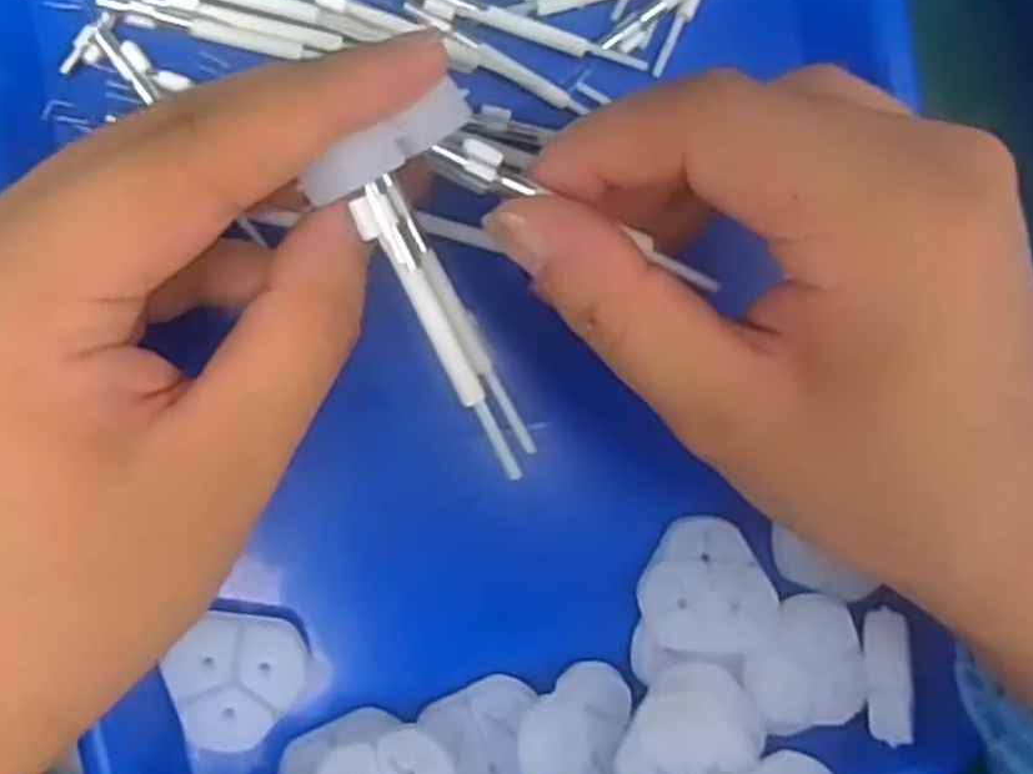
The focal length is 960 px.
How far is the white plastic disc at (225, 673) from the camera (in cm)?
25.3
